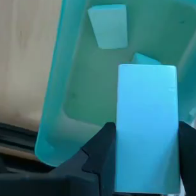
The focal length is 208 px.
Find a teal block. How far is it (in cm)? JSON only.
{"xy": [148, 127], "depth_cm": 9.4}
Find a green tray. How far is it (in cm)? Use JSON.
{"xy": [74, 56], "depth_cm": 20.2}
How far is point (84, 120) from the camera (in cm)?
24.0
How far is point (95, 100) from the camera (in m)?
0.229
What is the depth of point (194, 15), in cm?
19.3
